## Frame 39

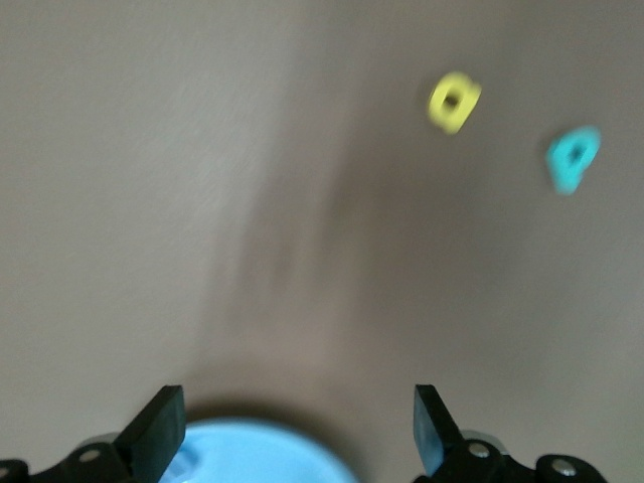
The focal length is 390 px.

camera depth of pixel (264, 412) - 27.6 cm
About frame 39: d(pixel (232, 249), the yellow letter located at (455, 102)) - 16.0 cm
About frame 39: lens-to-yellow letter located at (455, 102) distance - 22.7 cm
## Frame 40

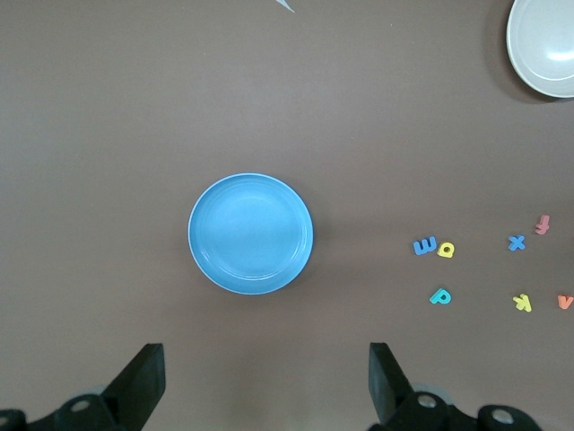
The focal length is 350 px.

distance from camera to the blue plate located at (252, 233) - 57.1 cm
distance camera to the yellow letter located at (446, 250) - 58.8 cm
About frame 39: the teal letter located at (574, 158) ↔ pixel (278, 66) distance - 18.8 cm
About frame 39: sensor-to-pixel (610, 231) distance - 25.6 cm
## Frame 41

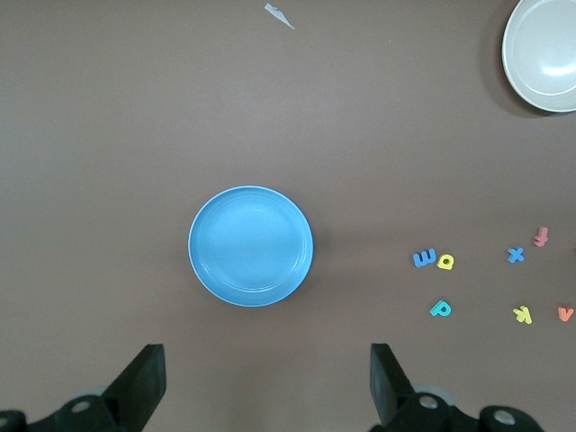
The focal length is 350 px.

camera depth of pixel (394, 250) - 58.7 cm
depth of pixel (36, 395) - 61.5 cm
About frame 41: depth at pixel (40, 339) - 59.8 cm
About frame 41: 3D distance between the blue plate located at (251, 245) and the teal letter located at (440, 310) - 34.5 cm
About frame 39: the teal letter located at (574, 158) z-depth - 24.0 cm
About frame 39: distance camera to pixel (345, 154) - 23.2 cm
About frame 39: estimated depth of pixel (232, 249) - 24.3 cm
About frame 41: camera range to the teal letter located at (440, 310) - 60.3 cm
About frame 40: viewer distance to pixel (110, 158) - 54.9 cm
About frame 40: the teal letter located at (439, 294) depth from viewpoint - 60.0 cm
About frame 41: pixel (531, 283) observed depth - 60.2 cm
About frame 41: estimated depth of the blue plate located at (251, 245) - 57.5 cm
